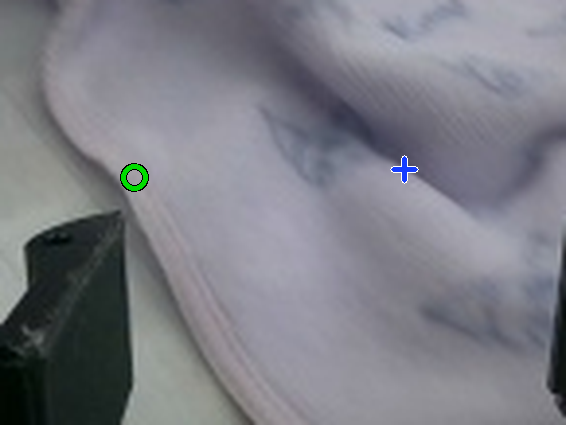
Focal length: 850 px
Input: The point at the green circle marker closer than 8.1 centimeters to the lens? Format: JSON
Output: {"estimate": false}
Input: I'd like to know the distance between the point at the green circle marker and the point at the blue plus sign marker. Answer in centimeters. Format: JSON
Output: {"estimate_cm": 5.3}
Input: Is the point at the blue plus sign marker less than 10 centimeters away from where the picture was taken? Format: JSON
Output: {"estimate": false}
